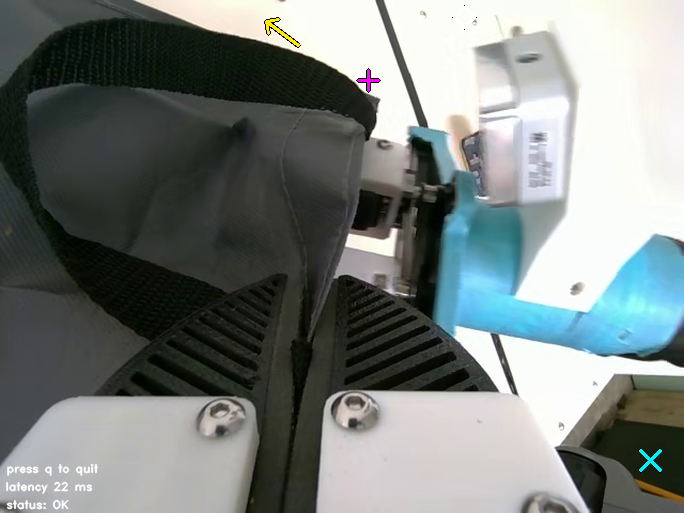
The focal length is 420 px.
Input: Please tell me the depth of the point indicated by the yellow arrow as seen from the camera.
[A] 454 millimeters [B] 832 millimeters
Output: [A] 454 millimeters
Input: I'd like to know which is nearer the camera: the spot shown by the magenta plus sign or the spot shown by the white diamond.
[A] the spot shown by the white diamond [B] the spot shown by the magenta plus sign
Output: [B] the spot shown by the magenta plus sign
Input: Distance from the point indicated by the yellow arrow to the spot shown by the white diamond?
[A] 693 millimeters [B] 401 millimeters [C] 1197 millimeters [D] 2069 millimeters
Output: [B] 401 millimeters
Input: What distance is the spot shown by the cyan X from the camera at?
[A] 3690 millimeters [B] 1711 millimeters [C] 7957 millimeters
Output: [B] 1711 millimeters
